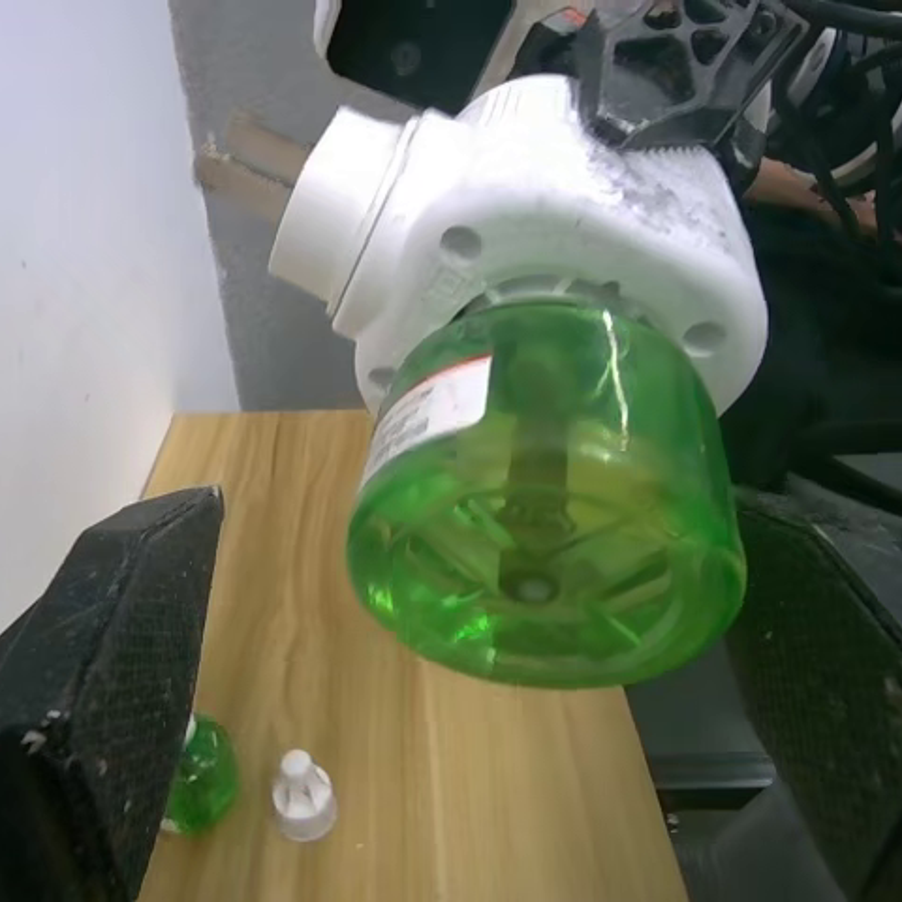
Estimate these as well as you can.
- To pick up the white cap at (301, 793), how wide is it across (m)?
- 0.026 metres
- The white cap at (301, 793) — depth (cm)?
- 31.9 centimetres or so.
